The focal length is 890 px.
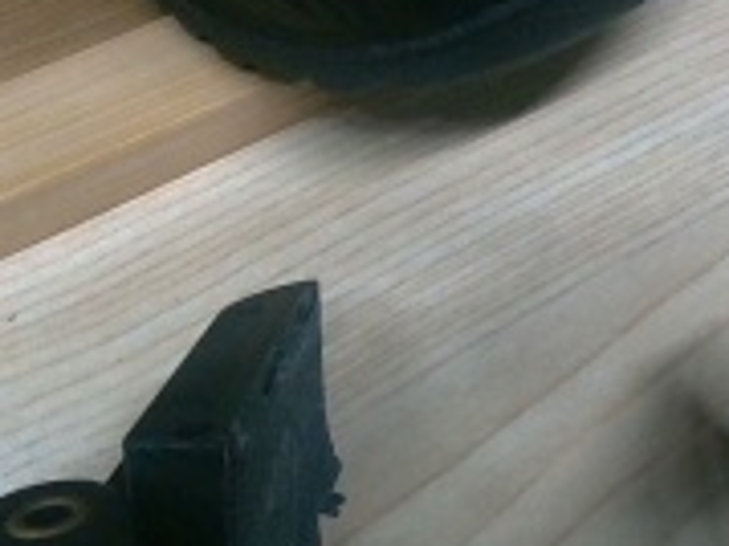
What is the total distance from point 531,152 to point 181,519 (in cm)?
8.2

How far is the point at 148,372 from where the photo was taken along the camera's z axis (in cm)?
11.5

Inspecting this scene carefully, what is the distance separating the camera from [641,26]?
0.465 feet

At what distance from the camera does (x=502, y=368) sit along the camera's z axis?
111mm

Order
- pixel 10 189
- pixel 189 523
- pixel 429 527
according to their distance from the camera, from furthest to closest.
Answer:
pixel 10 189
pixel 429 527
pixel 189 523

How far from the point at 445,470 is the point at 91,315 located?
5.1 centimetres

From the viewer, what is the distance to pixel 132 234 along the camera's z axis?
12.7 cm

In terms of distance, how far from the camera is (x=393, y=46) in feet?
0.350

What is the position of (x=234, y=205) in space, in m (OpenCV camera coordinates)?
(-0.018, -0.009, 0.128)

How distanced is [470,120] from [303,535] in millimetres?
73

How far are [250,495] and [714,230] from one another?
0.080 m

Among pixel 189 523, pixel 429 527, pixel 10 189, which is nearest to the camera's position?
pixel 189 523

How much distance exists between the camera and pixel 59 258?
12.6 centimetres

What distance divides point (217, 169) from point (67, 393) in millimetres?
38

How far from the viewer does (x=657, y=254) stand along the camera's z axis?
118 mm

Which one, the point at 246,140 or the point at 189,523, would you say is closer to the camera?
the point at 189,523

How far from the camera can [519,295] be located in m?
0.117

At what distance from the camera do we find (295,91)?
0.131 m

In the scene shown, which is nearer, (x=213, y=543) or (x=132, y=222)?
(x=213, y=543)

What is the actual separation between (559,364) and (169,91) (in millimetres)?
65

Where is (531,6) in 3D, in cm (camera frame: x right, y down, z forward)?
(1.9, -3.0, 10.2)

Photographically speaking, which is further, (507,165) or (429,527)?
(507,165)

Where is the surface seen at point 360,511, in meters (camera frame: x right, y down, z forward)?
(0.000, 0.028, 0.103)
